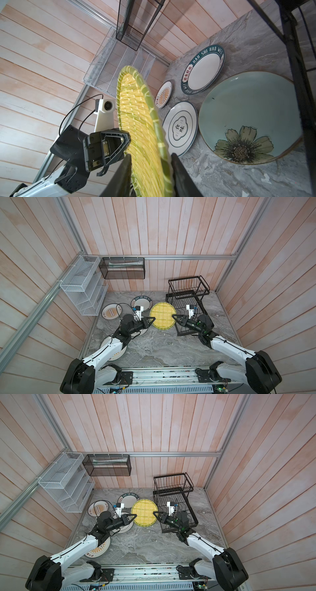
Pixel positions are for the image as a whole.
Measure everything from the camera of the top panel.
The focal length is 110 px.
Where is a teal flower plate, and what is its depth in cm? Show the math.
Position in the image: (248, 111)
Endpoints: (240, 73), (256, 164)
Apparent size = √((256 − 240)² + (164 − 73)²) = 92 px
Real size ≈ 18.9 cm
Depth = focal length × real size / apparent size = 110 × 18.9 / 92 = 22.6 cm
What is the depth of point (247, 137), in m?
0.222
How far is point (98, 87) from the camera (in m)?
0.632
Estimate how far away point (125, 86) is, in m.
0.175
